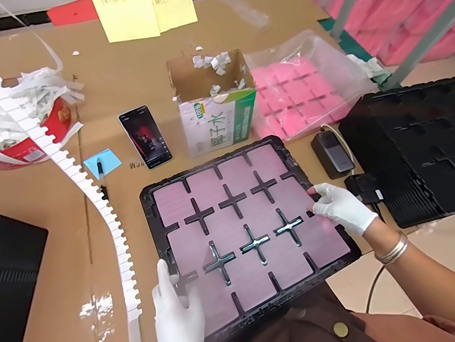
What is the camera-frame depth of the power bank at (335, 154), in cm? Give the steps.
Opposite edges: (319, 132), (344, 176)
Real size parallel to the image plane ≈ 14.5 cm
Size in the image = sqrt((344 - 319)^2 + (176 - 132)^2) = 51 px
Focal length ≈ 220 px
Depth = focal length * real size / size in the image = 220 * 14.5 / 51 = 62.5 cm
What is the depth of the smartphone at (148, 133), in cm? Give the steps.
Opposite edges: (131, 109), (161, 165)
Real size parallel to the image plane ≈ 16.8 cm
Size in the image = sqrt((161 - 131)^2 + (165 - 109)^2) = 64 px
Depth = focal length * real size / size in the image = 220 * 16.8 / 64 = 57.8 cm
